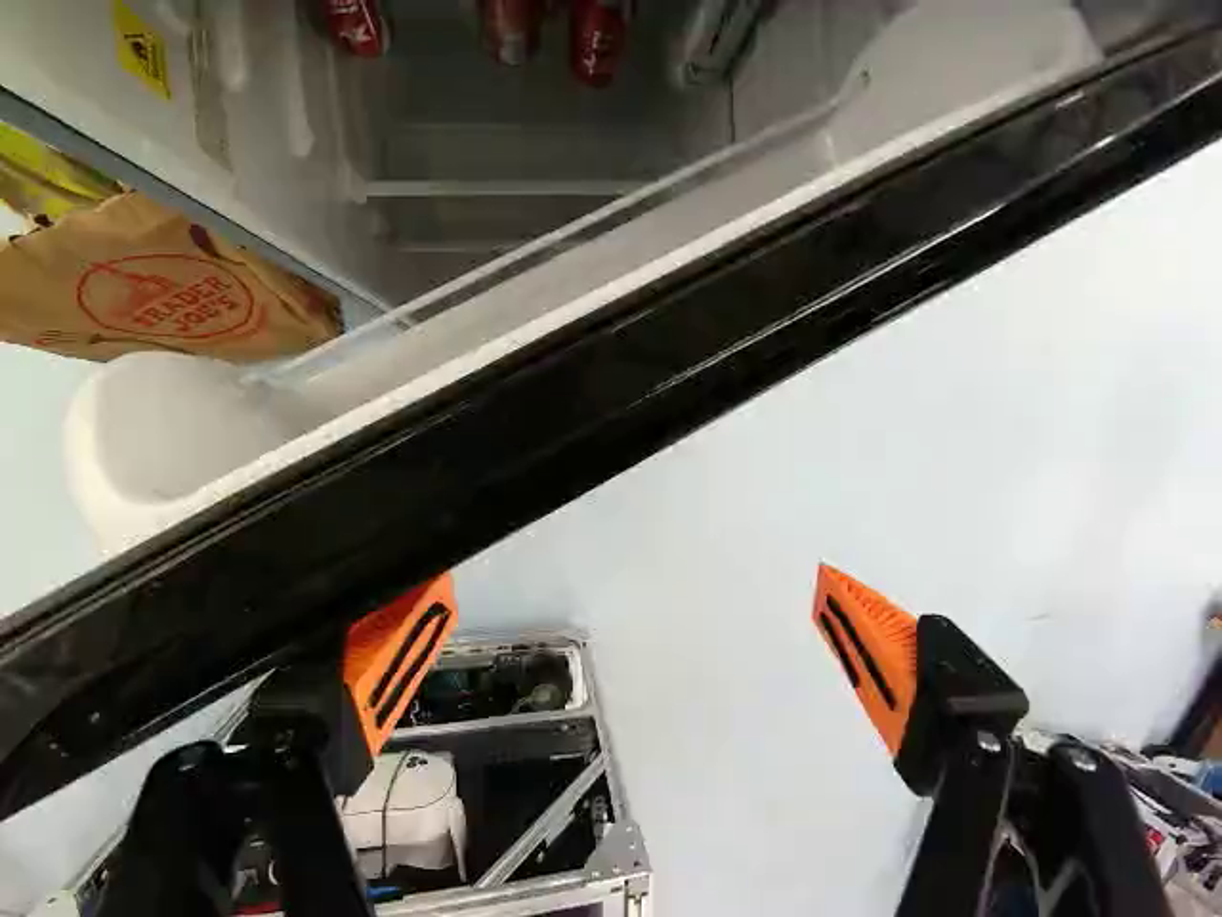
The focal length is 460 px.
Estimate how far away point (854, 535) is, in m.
1.061
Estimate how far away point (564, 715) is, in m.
0.652
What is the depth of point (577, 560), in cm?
94.0
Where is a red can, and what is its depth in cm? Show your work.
Location: (592, 27)
Opposite edges: (571, 43), (625, 43)
Apparent size = 625 - 571 = 54 px
Physical size ≈ 4.8 cm
Distance = focal length × physical size / apparent size = 460 × 4.8 / 54 = 40.9 cm
